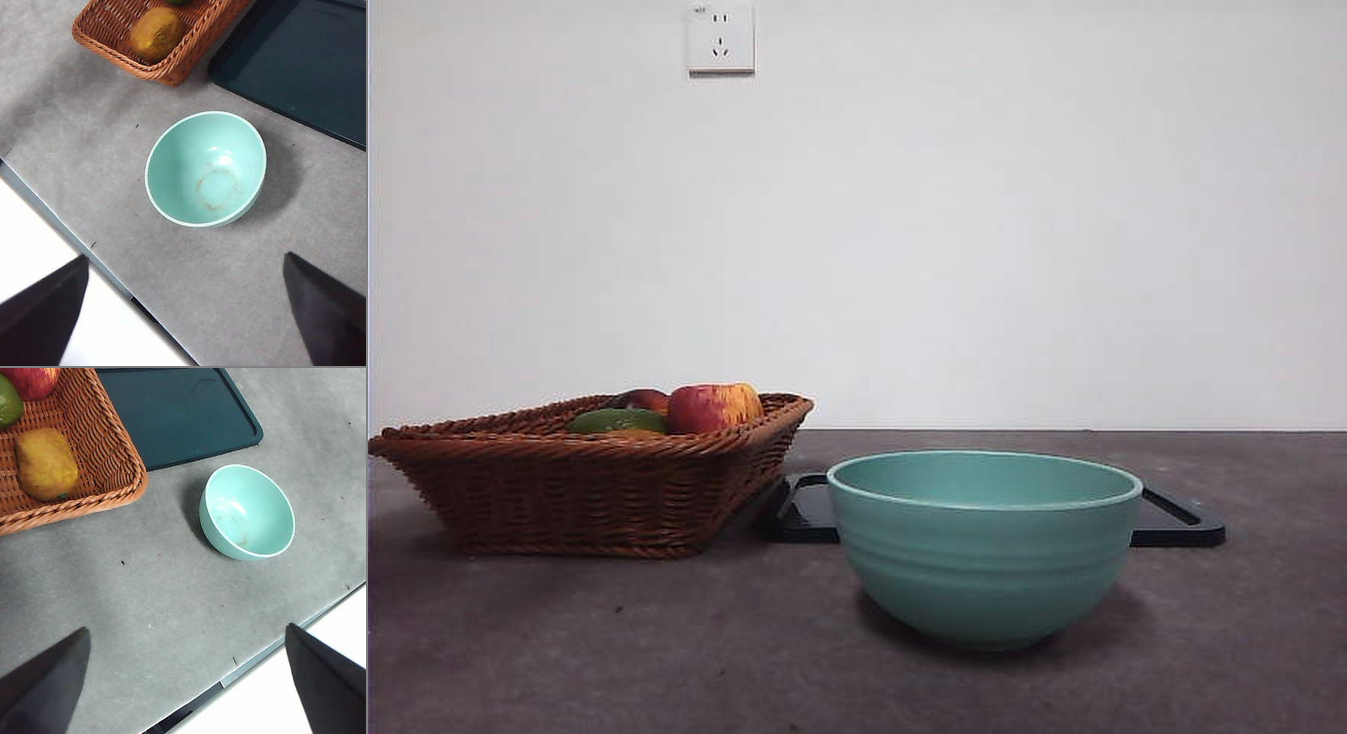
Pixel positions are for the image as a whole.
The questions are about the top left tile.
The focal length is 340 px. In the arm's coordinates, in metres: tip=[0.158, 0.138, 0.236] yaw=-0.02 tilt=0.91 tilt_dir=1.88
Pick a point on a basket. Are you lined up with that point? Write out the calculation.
Basket: pixel (197, 39)
Going straight down, the gripper lands at: (277, 321)
Error right in the image ≈ -0.046 m
Error up in the image ≈ 0.286 m
Image right, in the arm's axes = (cos(yaw), sin(yaw)) = (cos(-0.02), sin(-0.02)) = (1.000, -0.020)
Image up, in the arm's axes = (-sin(yaw), cos(yaw)) = (0.020, 1.000)
Move = error right × image right + error up × image up = -0.046 × (1.000, -0.020) + 0.286 × (0.020, 1.000) = (-0.040, 0.287) m
Goal = tip + move = (0.158, 0.138) + (-0.040, 0.287) = (0.118, 0.425) m
Length of the move = √((-0.040)² + 0.287²) = 0.290 m
Lined up (within 0.02 m)? 0.290 ≥ 0.02, so no
